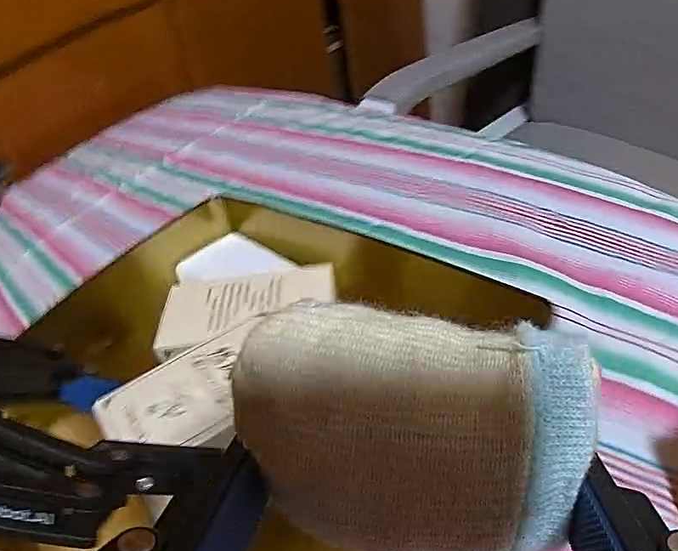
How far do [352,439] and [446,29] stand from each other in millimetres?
1499

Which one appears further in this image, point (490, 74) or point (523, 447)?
point (490, 74)

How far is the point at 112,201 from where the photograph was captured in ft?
1.78

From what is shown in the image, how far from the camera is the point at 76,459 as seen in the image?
145 millimetres

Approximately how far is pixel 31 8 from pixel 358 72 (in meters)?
0.81

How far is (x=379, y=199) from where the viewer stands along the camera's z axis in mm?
436

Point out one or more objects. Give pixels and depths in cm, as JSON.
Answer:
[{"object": "cloth", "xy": [496, 231], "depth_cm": 37.1}]

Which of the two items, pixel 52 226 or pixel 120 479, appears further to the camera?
pixel 52 226

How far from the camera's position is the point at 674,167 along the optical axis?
2.471 ft

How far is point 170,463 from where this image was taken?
171 mm

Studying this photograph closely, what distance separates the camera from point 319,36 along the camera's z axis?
3.768ft

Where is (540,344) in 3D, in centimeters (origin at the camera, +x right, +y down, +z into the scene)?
(3.8, 1.3, 9.3)

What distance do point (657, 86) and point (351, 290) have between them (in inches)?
29.61

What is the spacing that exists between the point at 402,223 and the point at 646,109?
66.8cm

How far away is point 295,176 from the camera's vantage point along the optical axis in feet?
1.64

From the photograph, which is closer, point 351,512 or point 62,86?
point 351,512

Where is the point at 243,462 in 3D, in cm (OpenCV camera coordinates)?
(-2.0, 3.8, 10.2)

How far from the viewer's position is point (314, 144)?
0.55m
